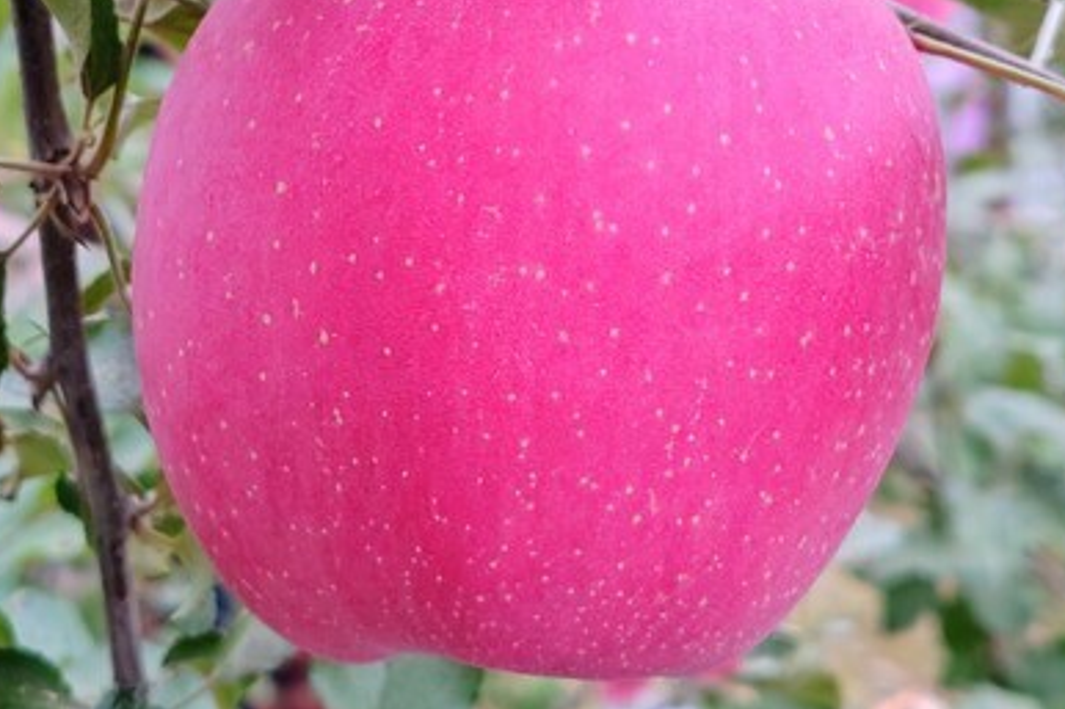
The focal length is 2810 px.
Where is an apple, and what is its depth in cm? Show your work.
Pixel: (533, 282)
Edge pixels: (166, 470), (925, 84)
Size in the image = √((925 − 166)² + (470 − 84)²) = 852 px
True size ≈ 8.6 cm
Depth = focal length × true size / size in the image = 2810 × 8.6 / 852 = 28.4 cm
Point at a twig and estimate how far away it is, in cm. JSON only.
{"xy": [53, 271], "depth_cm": 34.1}
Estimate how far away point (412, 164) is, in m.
0.28
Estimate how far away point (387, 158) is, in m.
0.28
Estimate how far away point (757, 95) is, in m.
0.28
